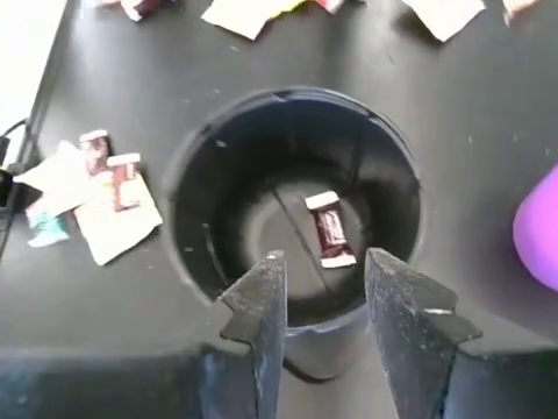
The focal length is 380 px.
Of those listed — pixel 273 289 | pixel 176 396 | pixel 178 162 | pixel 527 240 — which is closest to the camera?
pixel 176 396

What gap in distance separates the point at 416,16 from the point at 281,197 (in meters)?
0.280

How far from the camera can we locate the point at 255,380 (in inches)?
2.54

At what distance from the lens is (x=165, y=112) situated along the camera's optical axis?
1.461 feet

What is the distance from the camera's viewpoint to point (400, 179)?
0.284 metres

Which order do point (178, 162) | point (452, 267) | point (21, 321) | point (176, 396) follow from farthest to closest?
1. point (21, 321)
2. point (452, 267)
3. point (178, 162)
4. point (176, 396)

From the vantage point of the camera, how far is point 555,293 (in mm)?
339

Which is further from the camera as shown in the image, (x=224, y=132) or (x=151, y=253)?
(x=151, y=253)

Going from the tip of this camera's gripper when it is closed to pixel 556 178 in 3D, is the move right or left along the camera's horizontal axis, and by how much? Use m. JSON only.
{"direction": "right", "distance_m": 0.195}

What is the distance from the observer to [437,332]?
0.209ft

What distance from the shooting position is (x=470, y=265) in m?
0.355

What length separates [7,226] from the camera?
1.378ft

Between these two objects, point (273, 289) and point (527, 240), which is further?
point (527, 240)

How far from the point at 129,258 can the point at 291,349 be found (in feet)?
0.621

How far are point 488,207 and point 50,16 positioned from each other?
603mm

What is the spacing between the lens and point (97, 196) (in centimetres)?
40.7

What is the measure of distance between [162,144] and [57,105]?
15.5 cm

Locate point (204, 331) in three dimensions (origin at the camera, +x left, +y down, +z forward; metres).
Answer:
(0.012, 0.020, 0.063)

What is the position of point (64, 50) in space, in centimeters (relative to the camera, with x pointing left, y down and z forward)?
(28.0, -20.7, 49.4)

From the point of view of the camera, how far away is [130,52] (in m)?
0.480

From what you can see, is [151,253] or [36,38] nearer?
[151,253]

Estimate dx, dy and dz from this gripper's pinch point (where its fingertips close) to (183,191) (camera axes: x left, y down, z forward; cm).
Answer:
(8.3, -3.1, 17.0)

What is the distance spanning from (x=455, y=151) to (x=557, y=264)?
14.7cm

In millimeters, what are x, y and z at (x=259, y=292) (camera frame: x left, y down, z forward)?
(4, 17, 78)

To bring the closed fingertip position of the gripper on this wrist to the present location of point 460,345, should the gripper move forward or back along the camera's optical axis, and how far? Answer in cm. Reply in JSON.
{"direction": "back", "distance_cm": 5.1}

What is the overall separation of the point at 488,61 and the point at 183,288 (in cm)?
41.7

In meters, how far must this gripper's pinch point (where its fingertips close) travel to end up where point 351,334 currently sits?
0.263
